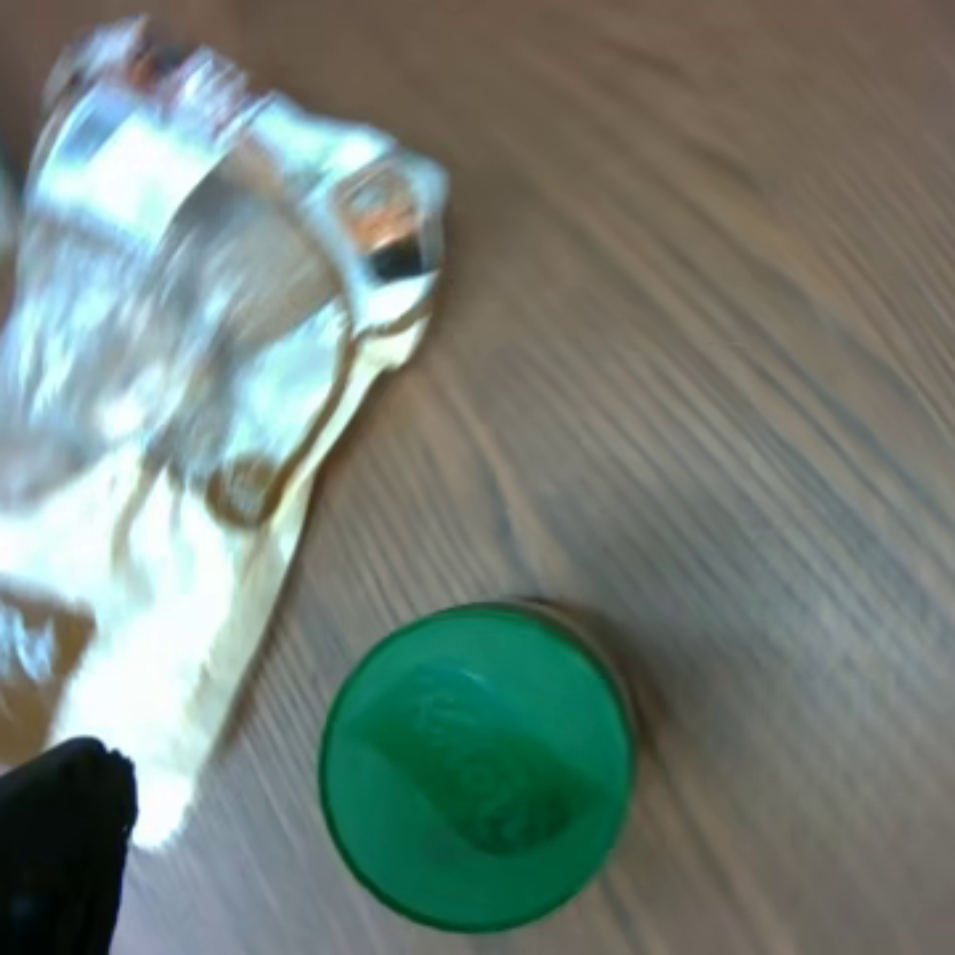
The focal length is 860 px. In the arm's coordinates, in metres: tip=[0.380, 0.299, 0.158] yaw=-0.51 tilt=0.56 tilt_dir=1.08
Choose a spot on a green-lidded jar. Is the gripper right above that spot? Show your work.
Green-lidded jar: pixel (478, 738)
Spot straight below the gripper: (580, 698)
Offset right in the image ≈ -0.021 m
Offset up in the image ≈ -0.008 m
Image right, in the arm's axes = (cos(yaw), sin(yaw)) = (cos(-0.51), sin(-0.51)) = (0.873, -0.488)
Image up, in the arm's axes = (-sin(yaw), cos(yaw)) = (0.488, 0.873)
Move = offset right · image right + offset up · image up = -0.021 · (0.873, -0.488) + (-0.008) · (0.488, 0.873) = (-0.022, 0.003) m
Target = tip + move = (0.380, 0.299) + (-0.022, 0.003) = (0.358, 0.302) m
Length of the move = √((-0.022)² + 0.003²) = 0.022 m
Lined up (within 0.02 m)? 0.022 ≥ 0.02, so no
